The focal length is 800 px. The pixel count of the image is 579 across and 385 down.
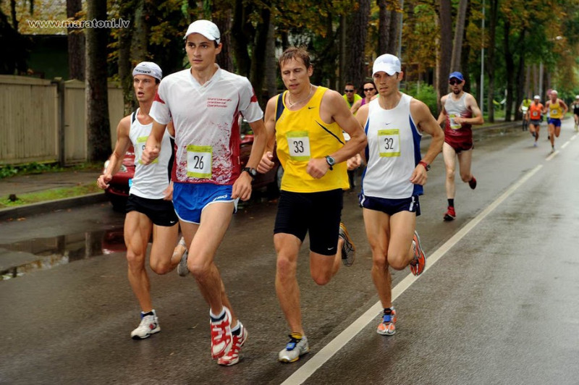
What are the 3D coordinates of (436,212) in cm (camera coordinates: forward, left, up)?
(1263, -231, -31)

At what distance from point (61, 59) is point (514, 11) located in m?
26.6

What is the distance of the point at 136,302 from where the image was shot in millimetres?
7098

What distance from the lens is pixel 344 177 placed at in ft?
18.6

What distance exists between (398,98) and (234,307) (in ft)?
7.42

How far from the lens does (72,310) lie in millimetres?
6836

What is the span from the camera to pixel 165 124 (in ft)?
17.8

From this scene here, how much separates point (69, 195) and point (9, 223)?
89.2 inches

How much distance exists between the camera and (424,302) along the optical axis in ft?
23.1

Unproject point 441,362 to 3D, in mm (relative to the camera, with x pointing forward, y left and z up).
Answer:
(5375, -1017, -1139)

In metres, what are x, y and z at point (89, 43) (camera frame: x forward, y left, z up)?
(18.69, 4.67, 3.49)

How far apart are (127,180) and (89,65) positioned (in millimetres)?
6799

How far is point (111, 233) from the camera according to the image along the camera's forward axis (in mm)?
11039

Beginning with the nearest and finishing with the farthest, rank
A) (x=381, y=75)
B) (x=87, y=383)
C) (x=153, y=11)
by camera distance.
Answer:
(x=87, y=383) < (x=381, y=75) < (x=153, y=11)

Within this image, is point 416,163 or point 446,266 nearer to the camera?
point 416,163

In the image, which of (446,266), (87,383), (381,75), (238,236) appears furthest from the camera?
(238,236)

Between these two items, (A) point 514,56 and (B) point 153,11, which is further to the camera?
(A) point 514,56

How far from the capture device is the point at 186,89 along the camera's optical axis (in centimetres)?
530

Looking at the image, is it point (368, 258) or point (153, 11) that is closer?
point (368, 258)

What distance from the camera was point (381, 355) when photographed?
5535 mm

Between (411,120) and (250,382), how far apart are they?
2.49 m

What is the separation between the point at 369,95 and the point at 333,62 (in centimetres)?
2257

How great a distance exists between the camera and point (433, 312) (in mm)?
6680
